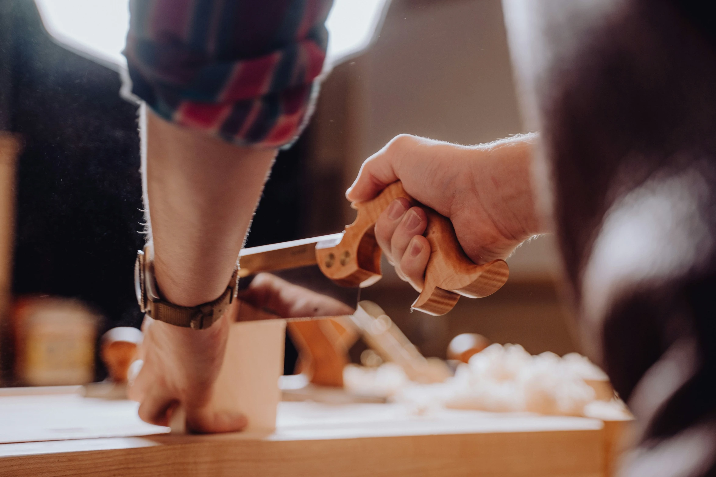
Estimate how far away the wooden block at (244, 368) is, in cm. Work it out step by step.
Edge pixels: (259, 320), (248, 430)
True size: about 11.0 cm
Apparent size = sqrt((259 - 248)^2 + (430 - 320)^2) = 111 px
Focal length: about 530 px
Distance from the camera = focal length * true size / apparent size = 530 * 11.0 / 111 = 52.5 cm
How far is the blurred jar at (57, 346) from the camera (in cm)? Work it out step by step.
Edge pixels: (56, 297), (56, 385)
True size: about 9.4 cm
Apparent size = 385 - 297 = 88 px
Distance from the camera = focal length * true size / apparent size = 530 * 9.4 / 88 = 56.6 cm
